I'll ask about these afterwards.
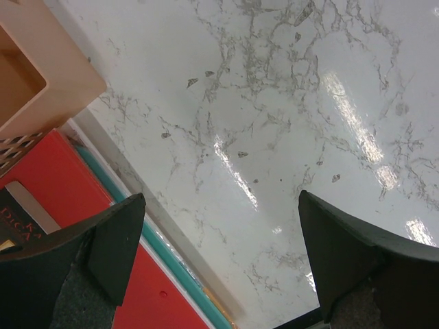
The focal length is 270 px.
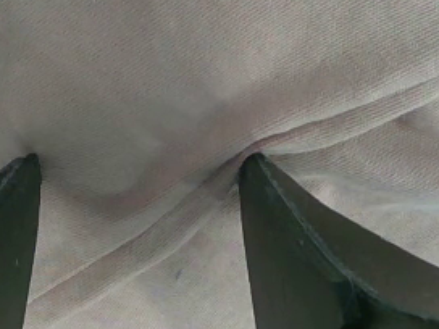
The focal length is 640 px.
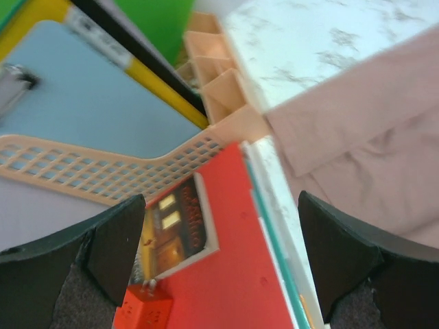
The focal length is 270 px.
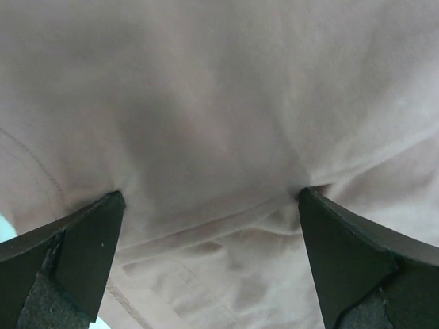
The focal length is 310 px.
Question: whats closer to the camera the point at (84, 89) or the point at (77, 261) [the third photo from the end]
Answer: That would be the point at (84, 89).

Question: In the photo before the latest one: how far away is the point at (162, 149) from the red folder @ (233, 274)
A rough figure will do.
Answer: About 21 cm apart.

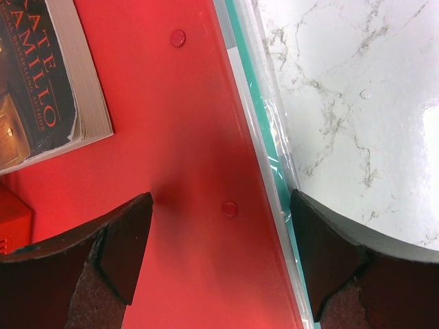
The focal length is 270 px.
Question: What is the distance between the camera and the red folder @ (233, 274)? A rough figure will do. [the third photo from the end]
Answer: Depth: 35 cm.

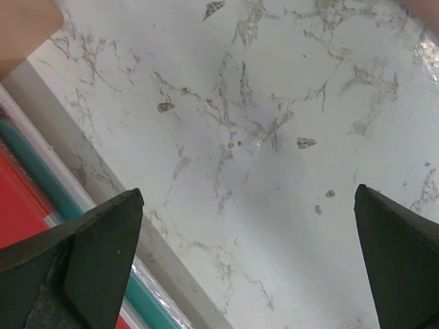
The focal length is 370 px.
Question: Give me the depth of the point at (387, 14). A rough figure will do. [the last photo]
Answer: It's 19 cm away.

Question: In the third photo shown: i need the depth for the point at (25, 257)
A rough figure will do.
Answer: Maybe 6 cm.

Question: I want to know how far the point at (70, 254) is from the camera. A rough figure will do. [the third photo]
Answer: Somewhere near 8 cm.

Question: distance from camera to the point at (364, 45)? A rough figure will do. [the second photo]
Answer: About 13 cm from the camera.

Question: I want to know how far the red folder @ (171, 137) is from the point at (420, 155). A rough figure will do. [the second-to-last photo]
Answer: ~13 cm

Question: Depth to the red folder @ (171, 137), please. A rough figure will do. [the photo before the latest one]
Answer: About 15 cm from the camera.

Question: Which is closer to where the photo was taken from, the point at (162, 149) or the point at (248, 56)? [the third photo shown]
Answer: The point at (162, 149), by the look of it.

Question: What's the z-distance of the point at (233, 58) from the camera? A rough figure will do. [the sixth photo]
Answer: Roughly 21 cm.

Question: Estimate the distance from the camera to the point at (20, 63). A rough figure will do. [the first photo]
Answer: The point at (20, 63) sits about 28 cm away.

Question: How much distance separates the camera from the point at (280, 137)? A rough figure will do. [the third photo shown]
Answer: About 43 cm.

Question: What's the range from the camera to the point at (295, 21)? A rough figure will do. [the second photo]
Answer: Maybe 13 cm.

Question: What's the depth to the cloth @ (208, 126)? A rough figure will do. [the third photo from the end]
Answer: About 13 cm.

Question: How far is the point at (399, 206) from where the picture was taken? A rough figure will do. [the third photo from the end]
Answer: 15 cm, roughly.

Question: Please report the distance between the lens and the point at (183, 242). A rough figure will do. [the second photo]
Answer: Its depth is about 16 cm.

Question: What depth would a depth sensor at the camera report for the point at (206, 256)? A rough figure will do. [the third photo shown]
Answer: The depth is 39 cm.

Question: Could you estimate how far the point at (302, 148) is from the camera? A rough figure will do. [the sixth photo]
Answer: Around 21 cm.

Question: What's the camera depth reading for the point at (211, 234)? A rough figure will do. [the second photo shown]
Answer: It's about 16 cm away.

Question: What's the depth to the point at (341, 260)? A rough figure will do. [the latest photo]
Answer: Depth: 22 cm.

